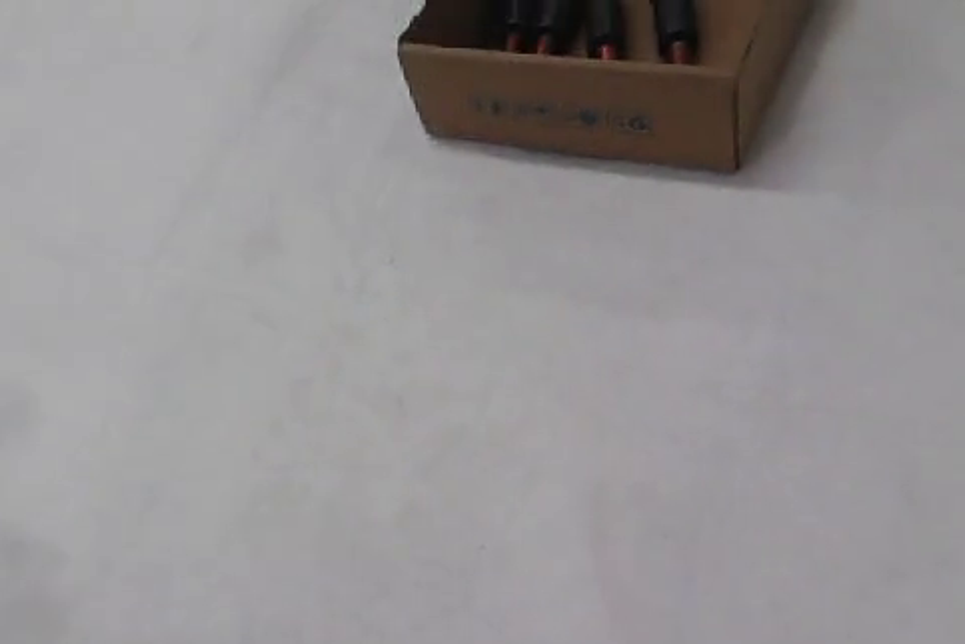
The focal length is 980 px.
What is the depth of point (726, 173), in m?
0.39
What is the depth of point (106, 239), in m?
0.49
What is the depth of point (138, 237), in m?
0.48
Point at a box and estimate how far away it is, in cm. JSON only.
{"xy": [600, 109], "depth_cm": 38.2}
